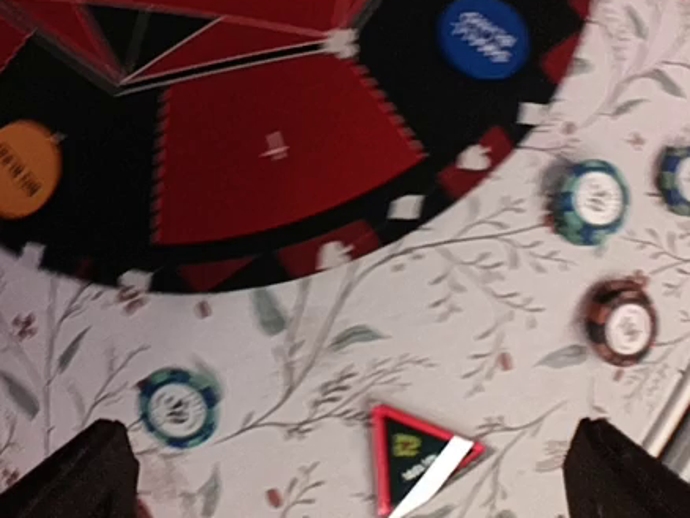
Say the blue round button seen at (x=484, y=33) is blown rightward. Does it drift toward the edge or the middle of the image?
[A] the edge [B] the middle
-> A
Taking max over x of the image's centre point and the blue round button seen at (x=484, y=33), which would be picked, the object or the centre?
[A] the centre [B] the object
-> B
